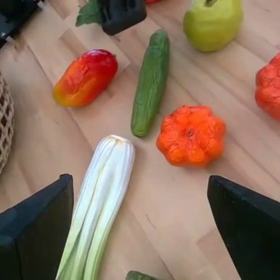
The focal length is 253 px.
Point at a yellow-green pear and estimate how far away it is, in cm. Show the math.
Pixel: (212, 23)
Edges: (183, 26), (240, 26)
Span in the image = 240 - 183 = 57 px
Real span ≈ 7.0 cm
Depth = focal length · real span / span in the image = 253 · 7.0 / 57 = 31.1 cm
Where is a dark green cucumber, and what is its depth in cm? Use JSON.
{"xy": [151, 80], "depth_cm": 34.9}
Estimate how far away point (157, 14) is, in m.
0.413
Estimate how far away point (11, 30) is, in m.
0.556
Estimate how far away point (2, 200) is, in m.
0.454
